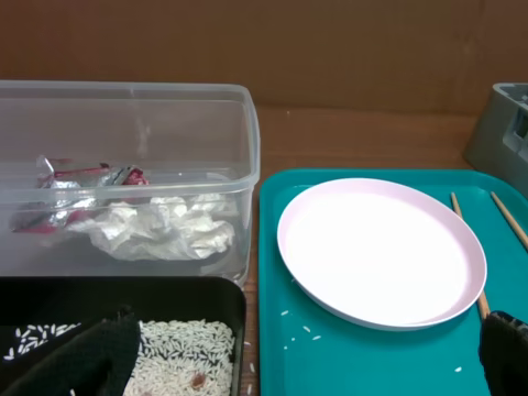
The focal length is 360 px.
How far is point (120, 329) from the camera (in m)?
0.086
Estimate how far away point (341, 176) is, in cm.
41.9
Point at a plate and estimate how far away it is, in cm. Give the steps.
Location: (382, 252)
Opposite edges: (277, 228), (484, 280)
Span in pixels = √((484 - 277)² + (280 - 228)²) = 213 px
Real span ≈ 18.3 cm
Distance = focal length × real span / span in pixels = 360 × 18.3 / 213 = 30.9 cm
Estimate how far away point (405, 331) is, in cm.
27.3
